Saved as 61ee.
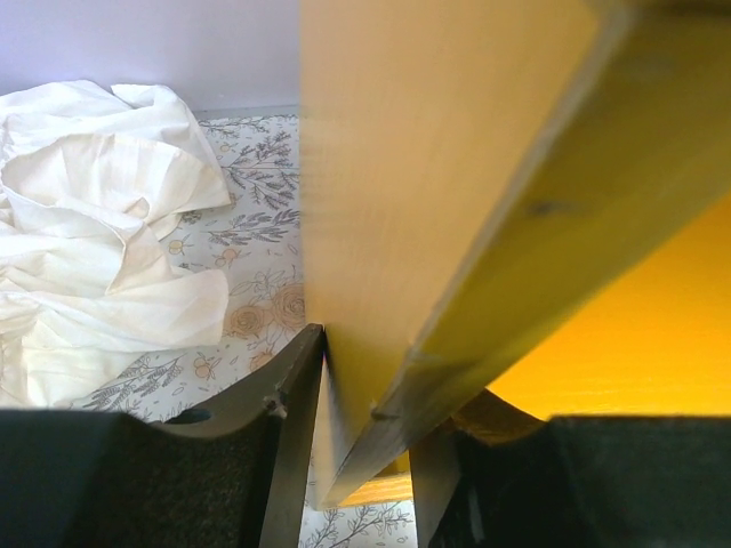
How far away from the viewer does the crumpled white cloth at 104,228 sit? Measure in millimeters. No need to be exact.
305 mm
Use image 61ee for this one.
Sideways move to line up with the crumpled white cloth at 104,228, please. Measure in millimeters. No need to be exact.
179 mm to the left
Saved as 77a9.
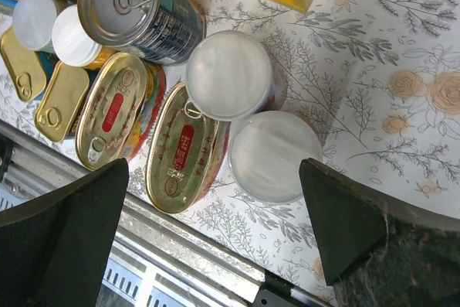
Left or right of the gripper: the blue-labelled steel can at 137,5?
left
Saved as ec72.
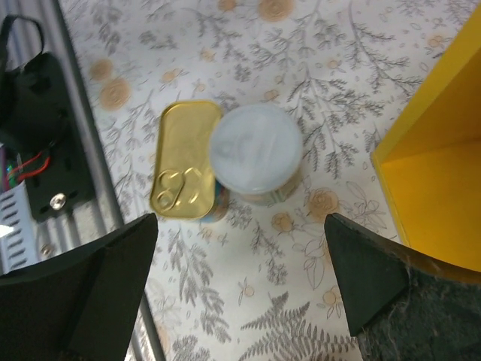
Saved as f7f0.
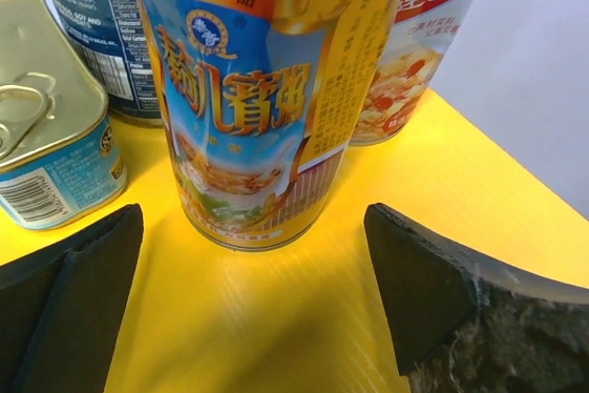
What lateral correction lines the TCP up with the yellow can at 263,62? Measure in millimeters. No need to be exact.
2 mm to the right
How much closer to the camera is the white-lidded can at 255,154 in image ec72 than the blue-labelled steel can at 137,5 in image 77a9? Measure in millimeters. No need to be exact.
50 mm
